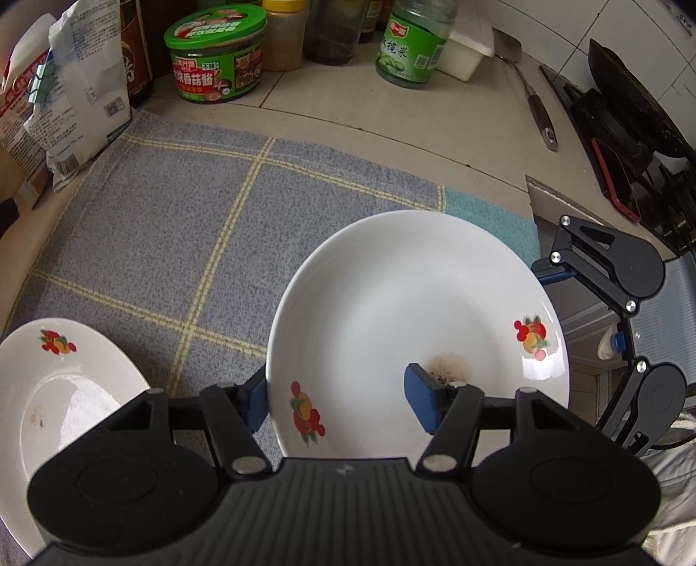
Tell me how far into the scene the checked cloth at <174, 240> sits, measured from the camera. In centimetres, please.
The depth is 20.6 centimeters.
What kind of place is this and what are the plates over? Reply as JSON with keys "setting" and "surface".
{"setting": "kitchen", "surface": "grey cloth with yellow lines on a tiled countertop"}
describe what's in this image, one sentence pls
A black gripper with blue fingertips holds the rim of a white plate with fruit decorations, with a second plate to the left and jars, a spatula and a stove in the background.
